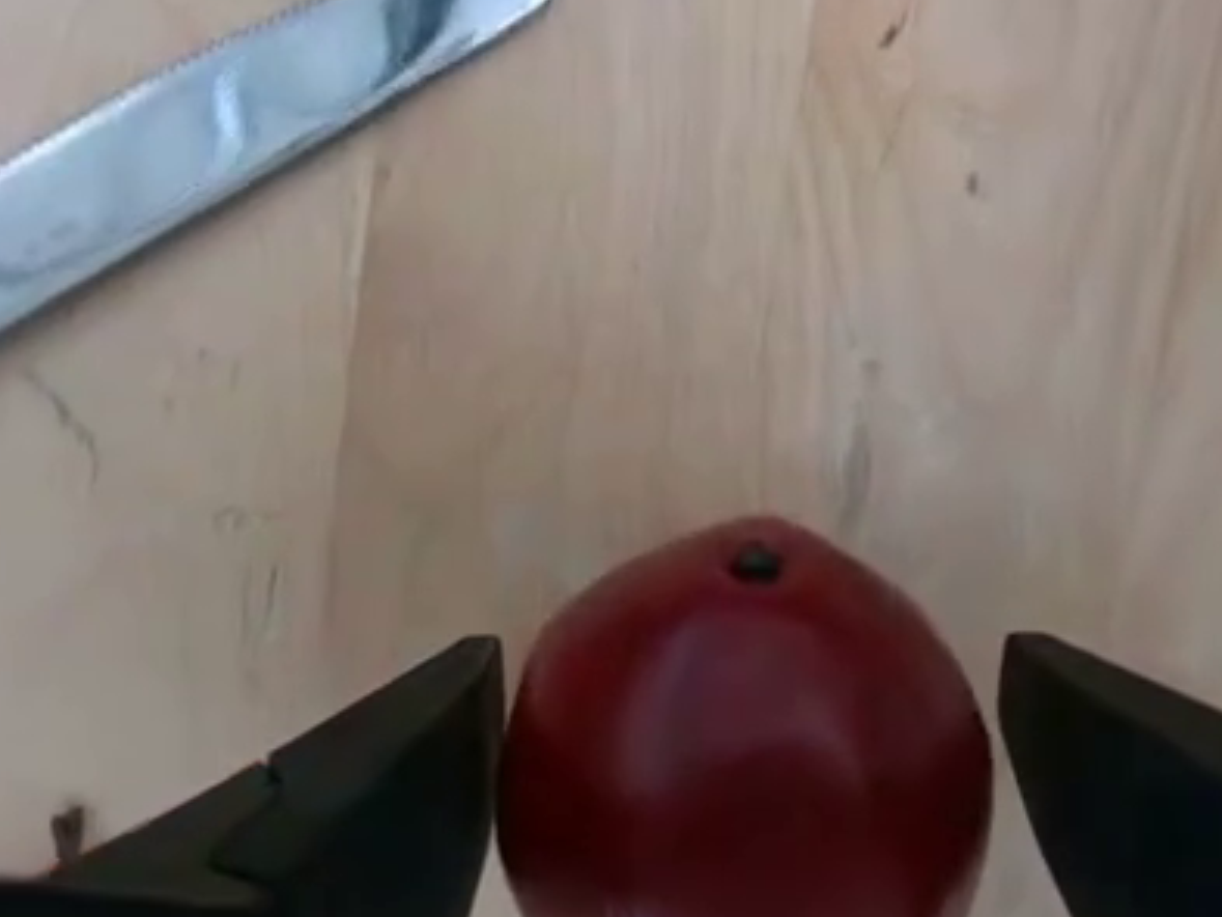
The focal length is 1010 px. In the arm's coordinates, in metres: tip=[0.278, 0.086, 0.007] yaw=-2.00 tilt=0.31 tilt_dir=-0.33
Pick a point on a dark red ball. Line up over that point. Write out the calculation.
Dark red ball: pixel (741, 778)
Spot straight below the gripper: (746, 673)
Gap right in the picture ≈ -0.002 m
Gap up in the picture ≈ -0.002 m
Picture right, in the arm's axes = (cos(yaw), sin(yaw)) = (cos(-2.00), sin(-2.00)) = (-0.416, -0.909)
Picture up, in the arm's axes = (-sin(yaw), cos(yaw)) = (0.909, -0.416)
Move = gap right × picture right + gap up × picture up = -0.002 × (-0.416, -0.909) + (-0.002) × (0.909, -0.416) = (-0.001, 0.003) m
Target = tip + move = (0.278, 0.086) + (-0.001, 0.003) = (0.277, 0.089) m
Length of the move = √((-0.001)² + 0.003²) = 0.003 m
Lined up before the move (within 0.02 m)? 0.003 < 0.02, so yes
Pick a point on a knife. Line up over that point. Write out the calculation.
Knife: pixel (88, 169)
Spot straight below the gripper: (746, 673)
Gap right in the picture ≈ -0.074 m
Gap up in the picture ≈ 0.056 m
Picture right, in the arm's axes = (cos(yaw), sin(yaw)) = (cos(-2.00), sin(-2.00)) = (-0.416, -0.909)
Picture up, in the arm's axes = (-sin(yaw), cos(yaw)) = (0.909, -0.416)
Move = gap right × picture right + gap up × picture up = -0.074 × (-0.416, -0.909) + 0.056 × (0.909, -0.416) = (0.082, 0.044) m
Target = tip + move = (0.278, 0.086) + (0.082, 0.044) = (0.360, 0.130) m
Length of the move = √(0.082² + 0.044²) = 0.093 m
Lined up before the move (within 0.02 m)? 0.093 ≥ 0.02, so no
